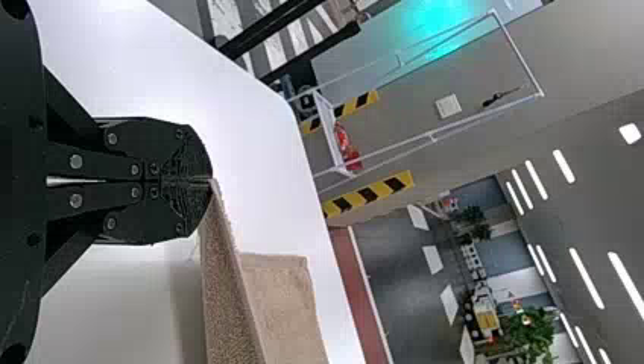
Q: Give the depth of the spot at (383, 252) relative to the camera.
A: Around 389.0 centimeters
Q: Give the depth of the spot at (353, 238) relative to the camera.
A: Around 315.9 centimeters
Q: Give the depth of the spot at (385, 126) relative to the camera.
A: Around 216.9 centimeters
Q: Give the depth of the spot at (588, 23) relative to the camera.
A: Around 174.9 centimeters
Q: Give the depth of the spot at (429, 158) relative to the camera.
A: Around 200.2 centimeters
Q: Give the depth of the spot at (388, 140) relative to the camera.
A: Around 214.3 centimeters
